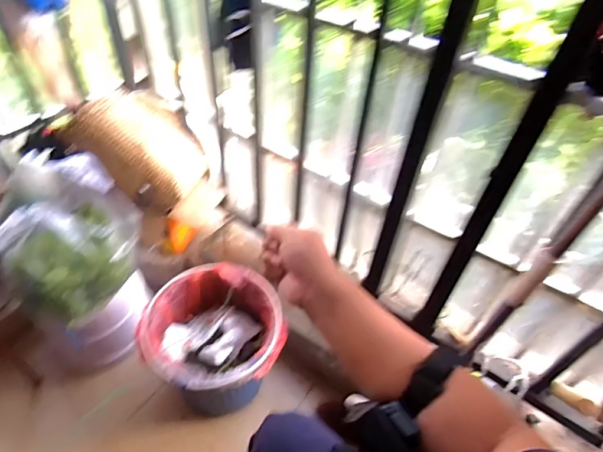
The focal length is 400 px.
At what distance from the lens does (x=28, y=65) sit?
39.86 inches

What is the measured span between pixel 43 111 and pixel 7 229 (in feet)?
1.58

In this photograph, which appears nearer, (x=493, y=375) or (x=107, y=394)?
(x=493, y=375)

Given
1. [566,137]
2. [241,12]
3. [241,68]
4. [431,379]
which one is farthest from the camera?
[566,137]

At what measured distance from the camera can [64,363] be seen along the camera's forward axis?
102.7 cm

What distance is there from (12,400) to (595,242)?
6.283 feet

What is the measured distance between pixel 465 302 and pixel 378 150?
1.848 ft

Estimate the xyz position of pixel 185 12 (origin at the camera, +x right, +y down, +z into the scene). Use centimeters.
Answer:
(-27.6, -50.9, 92.8)

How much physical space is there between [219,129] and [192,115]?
10.5 centimetres

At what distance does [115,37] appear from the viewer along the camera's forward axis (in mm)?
1088

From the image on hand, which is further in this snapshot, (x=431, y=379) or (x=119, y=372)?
(x=119, y=372)

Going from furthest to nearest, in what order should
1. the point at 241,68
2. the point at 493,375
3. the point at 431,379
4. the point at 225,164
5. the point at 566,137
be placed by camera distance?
the point at 566,137 > the point at 225,164 > the point at 241,68 > the point at 493,375 > the point at 431,379

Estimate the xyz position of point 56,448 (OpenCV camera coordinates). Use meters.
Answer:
(-0.620, 0.563, 0.974)

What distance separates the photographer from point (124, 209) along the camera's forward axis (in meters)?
0.83

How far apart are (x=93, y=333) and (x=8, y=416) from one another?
34.4 centimetres

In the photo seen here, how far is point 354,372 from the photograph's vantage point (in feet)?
1.35

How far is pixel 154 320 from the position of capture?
0.85 m

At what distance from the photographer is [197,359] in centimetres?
87.9

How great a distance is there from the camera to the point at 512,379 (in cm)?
87.5

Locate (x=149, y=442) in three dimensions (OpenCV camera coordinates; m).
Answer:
(-0.388, 0.549, 0.987)

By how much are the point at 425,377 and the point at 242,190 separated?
873 millimetres

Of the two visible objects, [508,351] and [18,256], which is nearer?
[18,256]

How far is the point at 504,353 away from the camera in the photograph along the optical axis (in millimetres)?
1188
